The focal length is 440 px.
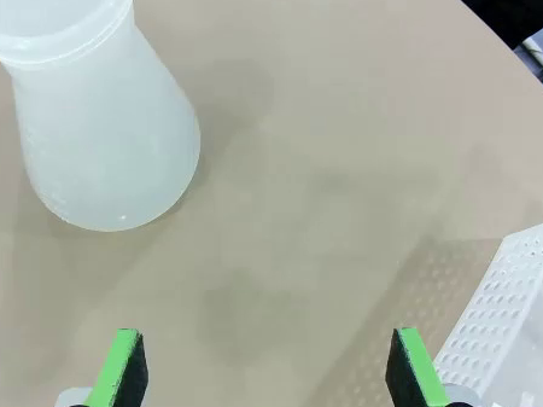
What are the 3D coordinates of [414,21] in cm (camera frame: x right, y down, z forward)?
(11.6, -14.7, 32.1)

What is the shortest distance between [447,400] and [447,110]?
0.262 metres

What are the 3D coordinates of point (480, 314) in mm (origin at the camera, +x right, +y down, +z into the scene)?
(138, 72, 260)

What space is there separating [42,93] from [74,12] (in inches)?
1.16

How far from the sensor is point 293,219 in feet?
0.892

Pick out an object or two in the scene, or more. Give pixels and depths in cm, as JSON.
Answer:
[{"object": "frosted conical flask", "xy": [95, 104], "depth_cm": 13.2}]

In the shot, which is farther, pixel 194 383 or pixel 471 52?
pixel 471 52

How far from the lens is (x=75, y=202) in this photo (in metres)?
0.198

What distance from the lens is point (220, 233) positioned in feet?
0.856

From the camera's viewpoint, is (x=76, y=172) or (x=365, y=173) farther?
(x=365, y=173)

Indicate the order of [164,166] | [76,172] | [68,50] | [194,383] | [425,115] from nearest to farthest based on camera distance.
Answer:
1. [68,50]
2. [76,172]
3. [164,166]
4. [194,383]
5. [425,115]

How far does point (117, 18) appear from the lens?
0.103 meters

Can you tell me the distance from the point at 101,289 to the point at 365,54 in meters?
0.240

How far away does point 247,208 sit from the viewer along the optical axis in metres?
0.267

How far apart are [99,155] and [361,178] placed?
17.8 cm

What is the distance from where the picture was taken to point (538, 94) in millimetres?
342

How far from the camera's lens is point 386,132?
29.7 cm

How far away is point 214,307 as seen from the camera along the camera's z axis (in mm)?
252
